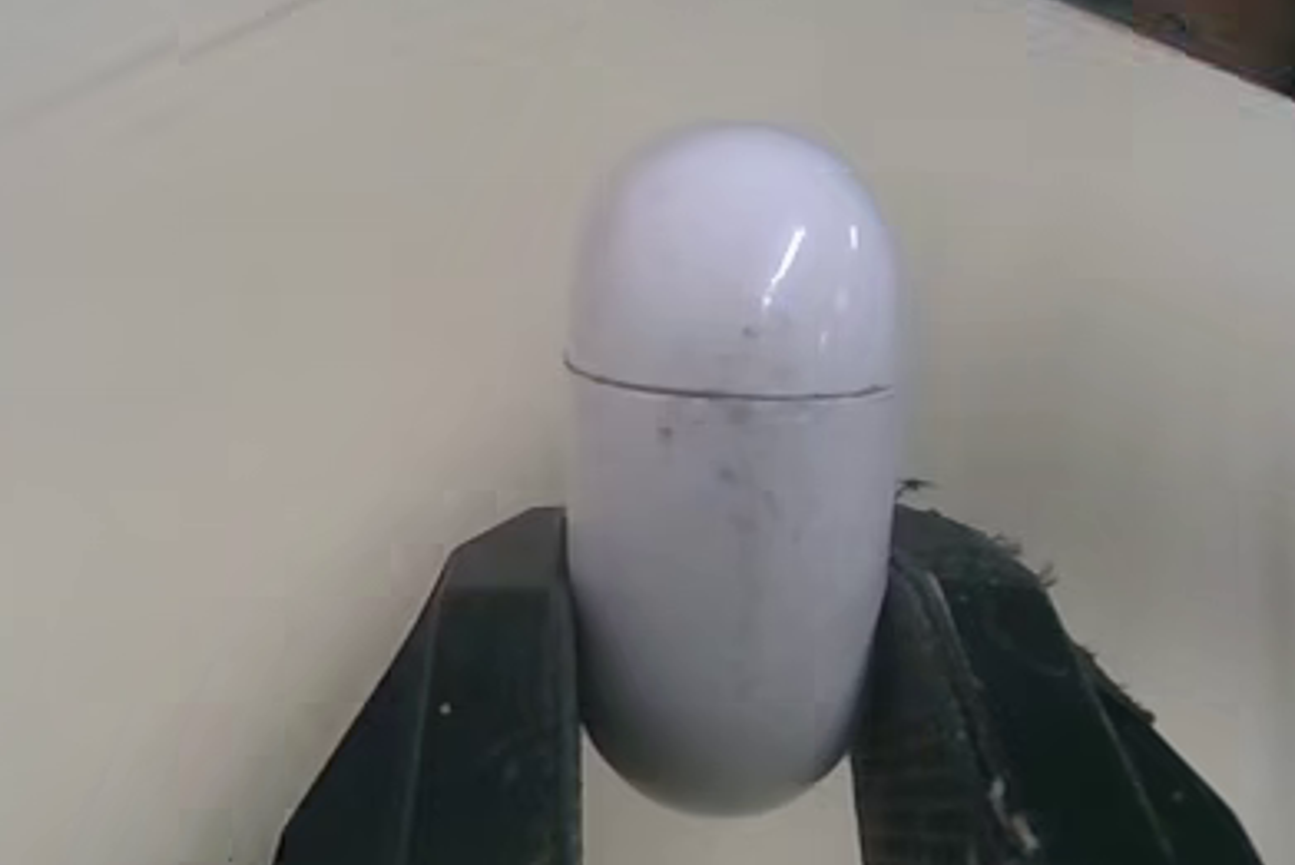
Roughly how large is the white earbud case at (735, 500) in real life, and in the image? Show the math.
Real size ≈ 4.2 cm
Endpoints: (735, 127), (735, 813)
Apparent size = 813 − 127 = 686 px
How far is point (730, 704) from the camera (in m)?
0.07
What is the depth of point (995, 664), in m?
0.07
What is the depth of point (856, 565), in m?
0.07
